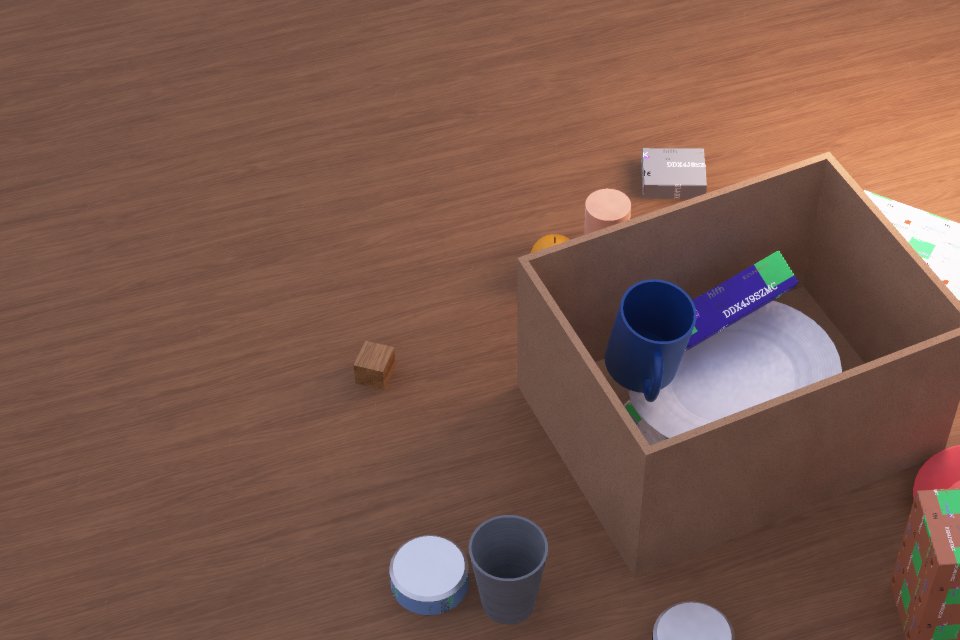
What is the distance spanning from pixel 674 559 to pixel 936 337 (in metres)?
0.369

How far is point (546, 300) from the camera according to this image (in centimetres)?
186.1

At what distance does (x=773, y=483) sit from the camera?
73.61 inches

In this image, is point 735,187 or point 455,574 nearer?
point 455,574

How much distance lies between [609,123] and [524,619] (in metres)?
0.800

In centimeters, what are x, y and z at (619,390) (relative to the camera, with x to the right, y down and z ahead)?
(16.6, 8.4, 205.7)

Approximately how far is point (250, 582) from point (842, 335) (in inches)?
30.43

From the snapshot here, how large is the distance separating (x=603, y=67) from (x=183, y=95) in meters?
0.592

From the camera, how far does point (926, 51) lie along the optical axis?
2466 millimetres

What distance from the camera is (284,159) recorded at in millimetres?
2337

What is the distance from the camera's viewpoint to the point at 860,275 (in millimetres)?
2017

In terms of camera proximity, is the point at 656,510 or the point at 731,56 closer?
the point at 656,510

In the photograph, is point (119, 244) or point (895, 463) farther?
point (119, 244)

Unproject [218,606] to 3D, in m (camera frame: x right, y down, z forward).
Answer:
(-0.282, 0.309, 1.869)

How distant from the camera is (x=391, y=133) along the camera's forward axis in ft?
7.771

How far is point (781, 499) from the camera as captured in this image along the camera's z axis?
1902 mm

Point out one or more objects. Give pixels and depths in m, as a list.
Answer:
- cup (508,559): 1.860 m
- can (429,575): 1.850 m

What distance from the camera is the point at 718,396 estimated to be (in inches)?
76.78
